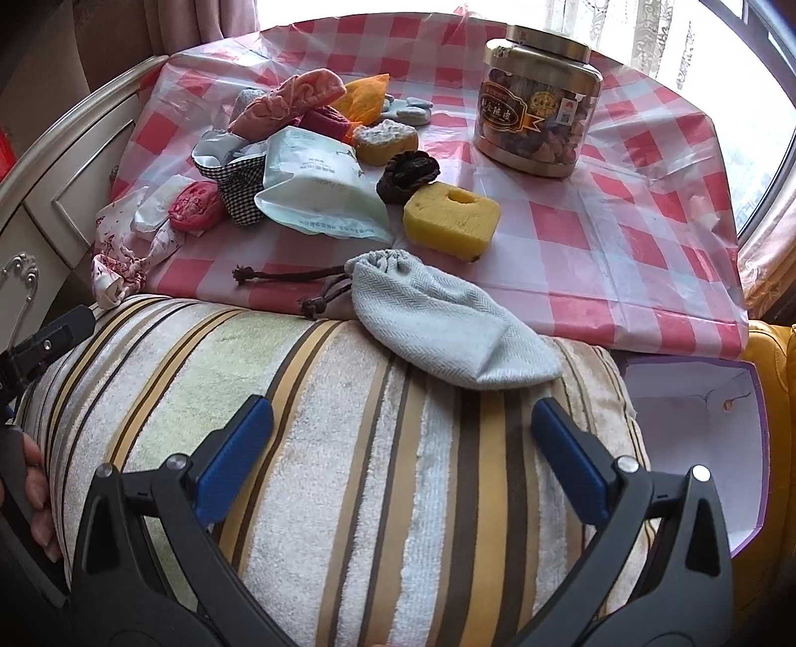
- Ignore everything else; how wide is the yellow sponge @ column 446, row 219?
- 6.6 cm
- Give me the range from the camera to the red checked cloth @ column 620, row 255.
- 23.8 cm
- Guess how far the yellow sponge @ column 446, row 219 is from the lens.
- 20.7 cm
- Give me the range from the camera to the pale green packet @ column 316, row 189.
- 19.2 cm
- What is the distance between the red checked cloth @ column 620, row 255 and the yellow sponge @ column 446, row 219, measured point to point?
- 18.4 cm
